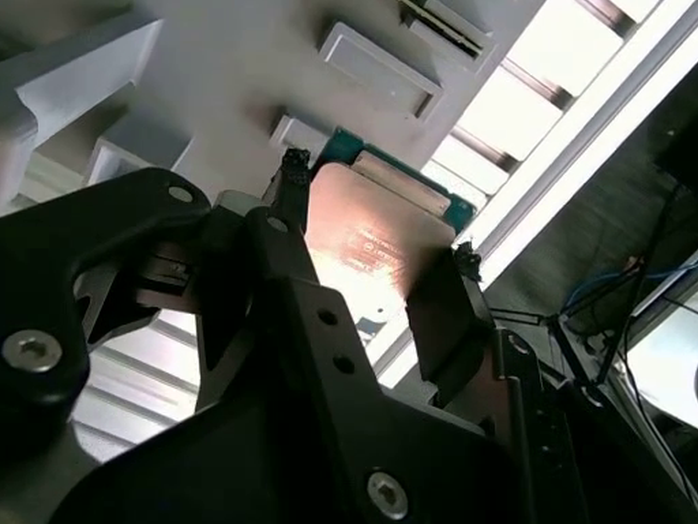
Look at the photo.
estimated depth of the surface at (413, 435)	8.1 cm
the surface at (228, 120) observed depth	26.5 cm
the surface at (510, 362) camera distance	10.9 cm
the surface at (356, 161) or the surface at (559, 92) farther away	the surface at (559, 92)
camera depth of the surface at (695, 206)	124.1 cm
